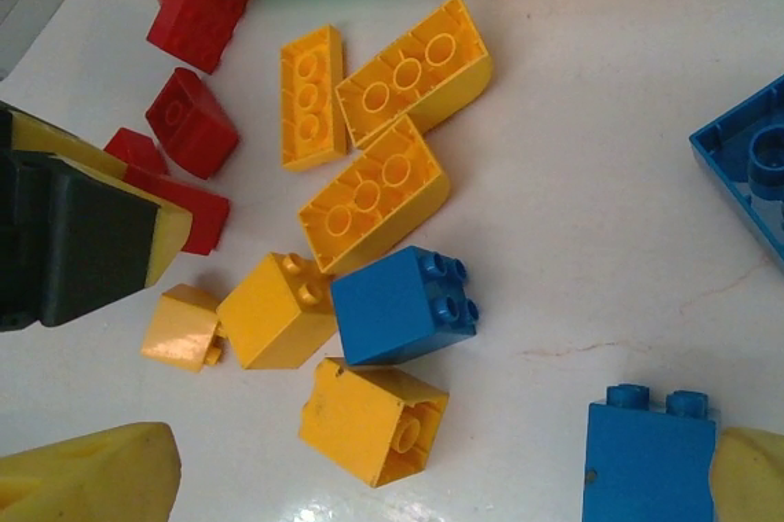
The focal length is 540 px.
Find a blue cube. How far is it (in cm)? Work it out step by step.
Location: (402, 305)
Opposite edges: (338, 328), (464, 283)
Size in pixels = sqrt((464 - 338)^2 + (328 - 283)^2) = 134 px
Physical size ≈ 4.9 cm
Depth = focal length * physical size / size in pixels = 540 * 4.9 / 134 = 19.7 cm
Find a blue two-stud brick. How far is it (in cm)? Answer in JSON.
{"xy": [647, 486], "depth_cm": 13.8}
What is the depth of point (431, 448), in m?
0.20
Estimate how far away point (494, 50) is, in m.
0.22
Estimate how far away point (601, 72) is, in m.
0.19
